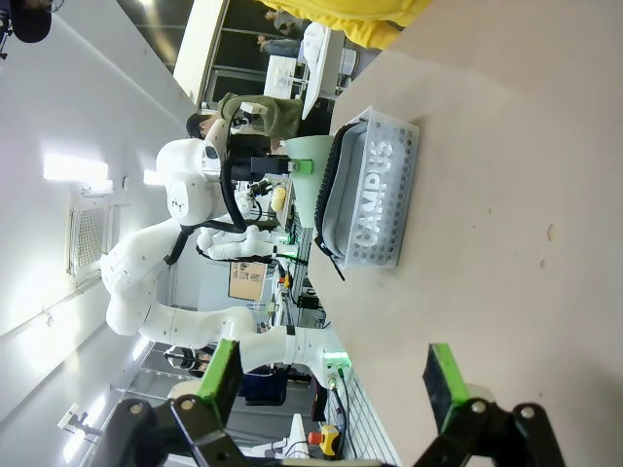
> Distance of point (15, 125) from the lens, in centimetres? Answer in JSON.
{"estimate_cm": 219}
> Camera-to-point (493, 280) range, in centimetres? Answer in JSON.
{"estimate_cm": 29}
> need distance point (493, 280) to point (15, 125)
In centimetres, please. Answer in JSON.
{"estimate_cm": 346}
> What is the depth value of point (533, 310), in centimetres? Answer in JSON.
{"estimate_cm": 23}
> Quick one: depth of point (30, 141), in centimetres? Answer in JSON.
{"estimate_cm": 244}
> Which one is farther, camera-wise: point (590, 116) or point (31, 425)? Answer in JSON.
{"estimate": "point (31, 425)"}
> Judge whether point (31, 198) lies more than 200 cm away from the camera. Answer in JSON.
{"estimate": true}
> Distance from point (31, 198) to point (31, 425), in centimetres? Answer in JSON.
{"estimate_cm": 213}
